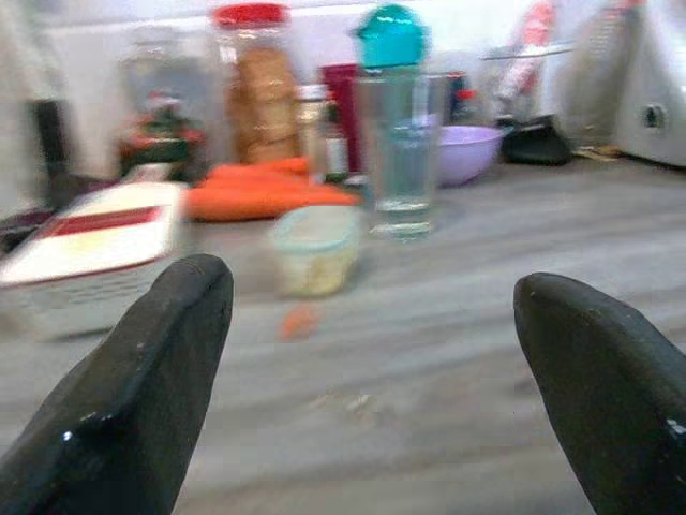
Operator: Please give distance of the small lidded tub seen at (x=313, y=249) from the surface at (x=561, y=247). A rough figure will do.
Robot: 223 millimeters
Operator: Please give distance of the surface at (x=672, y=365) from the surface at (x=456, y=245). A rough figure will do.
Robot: 338 millimeters
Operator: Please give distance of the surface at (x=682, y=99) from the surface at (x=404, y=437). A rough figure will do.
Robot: 525 millimeters
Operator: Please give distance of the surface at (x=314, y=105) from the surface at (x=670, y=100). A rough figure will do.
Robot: 440 millimeters
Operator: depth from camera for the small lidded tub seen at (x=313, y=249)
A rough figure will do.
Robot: 304 millimeters
